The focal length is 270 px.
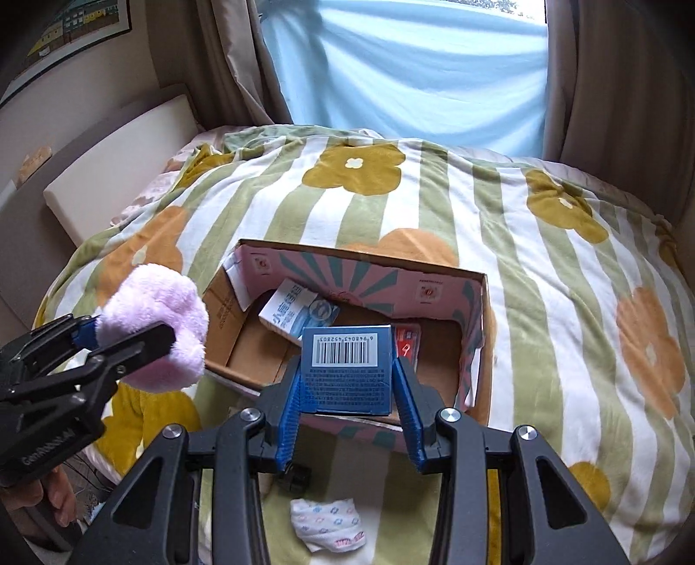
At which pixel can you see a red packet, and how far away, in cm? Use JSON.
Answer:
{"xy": [408, 343], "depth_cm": 30.3}

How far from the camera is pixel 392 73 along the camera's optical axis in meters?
0.728

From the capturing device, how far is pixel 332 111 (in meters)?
0.918

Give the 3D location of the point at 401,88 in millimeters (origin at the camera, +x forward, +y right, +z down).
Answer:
(770, 204, -790)

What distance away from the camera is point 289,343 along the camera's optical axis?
34.6cm

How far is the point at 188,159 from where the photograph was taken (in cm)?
66.1

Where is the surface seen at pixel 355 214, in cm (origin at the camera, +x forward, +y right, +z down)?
(48.0, 1.4, -15.4)

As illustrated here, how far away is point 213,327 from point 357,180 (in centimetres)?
45.2

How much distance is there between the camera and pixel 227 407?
1.013 feet

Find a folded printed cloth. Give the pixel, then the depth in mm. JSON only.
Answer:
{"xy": [328, 524], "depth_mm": 190}

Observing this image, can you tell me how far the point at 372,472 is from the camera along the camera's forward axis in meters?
0.251

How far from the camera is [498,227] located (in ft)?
1.553

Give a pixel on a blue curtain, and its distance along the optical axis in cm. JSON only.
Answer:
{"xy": [413, 74], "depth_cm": 70.8}

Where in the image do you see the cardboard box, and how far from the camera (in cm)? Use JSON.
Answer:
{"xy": [478, 304], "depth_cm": 26.3}

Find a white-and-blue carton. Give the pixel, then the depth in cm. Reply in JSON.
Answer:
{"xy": [296, 313], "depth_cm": 33.4}

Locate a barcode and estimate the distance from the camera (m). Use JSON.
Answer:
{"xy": [345, 350], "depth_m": 0.105}

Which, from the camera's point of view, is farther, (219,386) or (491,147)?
(491,147)

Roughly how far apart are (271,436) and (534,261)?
50.0 cm

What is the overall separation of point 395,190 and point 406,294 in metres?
0.328

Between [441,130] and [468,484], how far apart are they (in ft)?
3.687

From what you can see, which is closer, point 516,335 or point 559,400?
point 559,400

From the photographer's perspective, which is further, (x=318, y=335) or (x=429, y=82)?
(x=429, y=82)

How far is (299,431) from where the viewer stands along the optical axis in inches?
11.38
